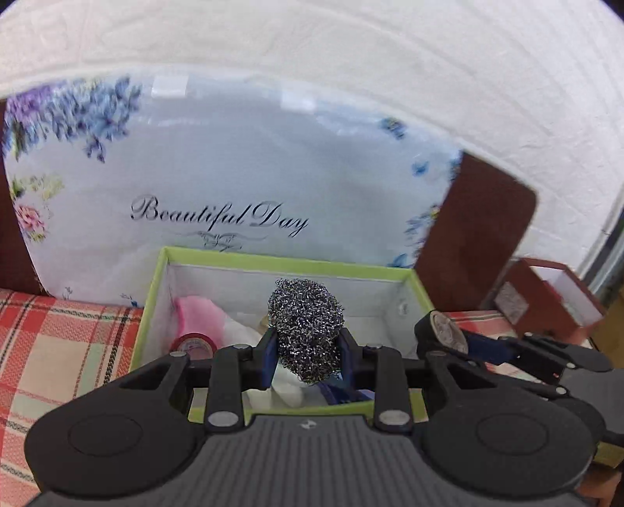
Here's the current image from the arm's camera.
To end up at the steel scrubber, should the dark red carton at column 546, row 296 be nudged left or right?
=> Left
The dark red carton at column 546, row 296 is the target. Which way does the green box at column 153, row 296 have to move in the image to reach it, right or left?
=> Right
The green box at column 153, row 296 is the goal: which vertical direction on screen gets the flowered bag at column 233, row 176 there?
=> Down
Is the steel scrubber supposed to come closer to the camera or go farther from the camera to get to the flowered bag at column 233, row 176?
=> Farther
